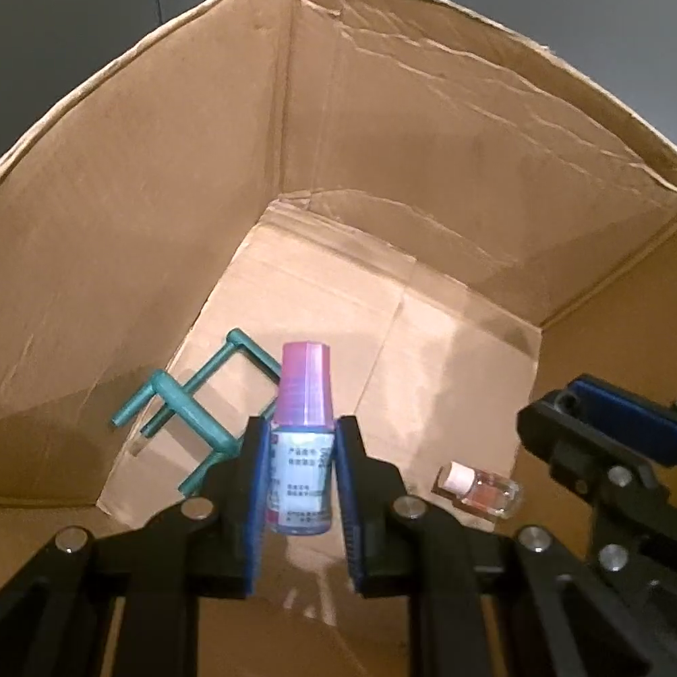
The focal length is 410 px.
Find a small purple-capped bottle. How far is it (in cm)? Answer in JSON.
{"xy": [301, 427], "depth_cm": 11.2}
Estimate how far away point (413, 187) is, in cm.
27.3
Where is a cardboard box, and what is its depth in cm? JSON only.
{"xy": [335, 156], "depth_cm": 27.8}
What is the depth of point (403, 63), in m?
0.192
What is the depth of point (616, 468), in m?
0.080
